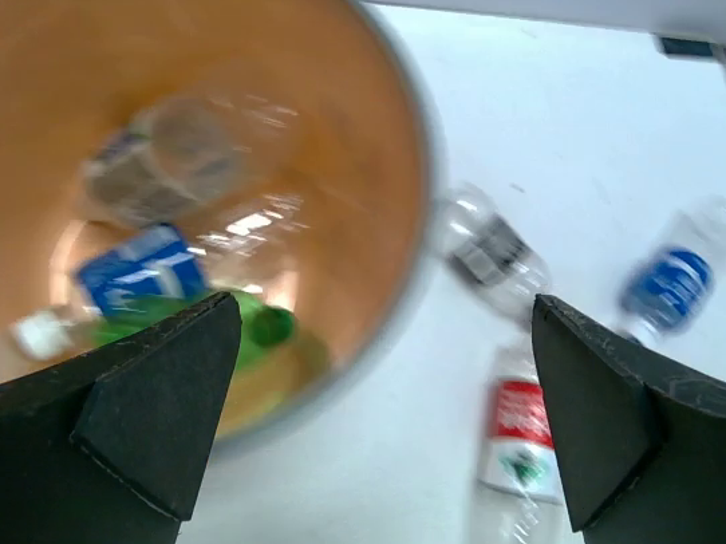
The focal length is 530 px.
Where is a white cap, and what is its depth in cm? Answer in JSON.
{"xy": [42, 338], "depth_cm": 32.7}
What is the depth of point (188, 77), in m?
0.306
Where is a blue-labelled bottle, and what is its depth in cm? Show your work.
Pixel: (663, 295)
Endpoints: (655, 252), (709, 293)
Size in pixels = √((709 - 655)² + (293 - 252)²) = 68 px
True size ≈ 6.6 cm
Depth = focal length × true size / size in pixels = 530 × 6.6 / 68 = 51.4 cm
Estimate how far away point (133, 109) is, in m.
0.323
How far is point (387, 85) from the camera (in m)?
0.252
